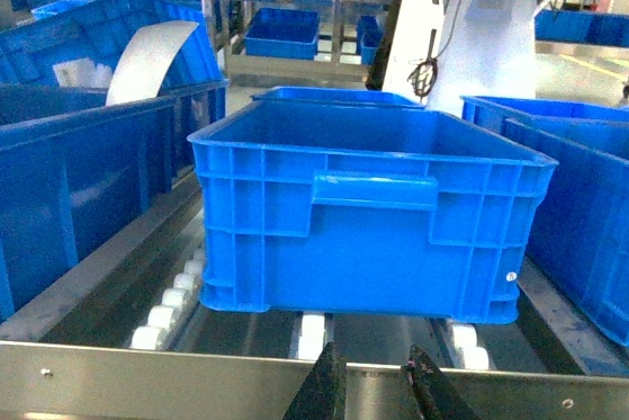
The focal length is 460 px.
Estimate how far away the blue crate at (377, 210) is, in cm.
40.5
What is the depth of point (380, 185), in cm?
37.0
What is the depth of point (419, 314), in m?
0.445
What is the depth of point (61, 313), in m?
0.390
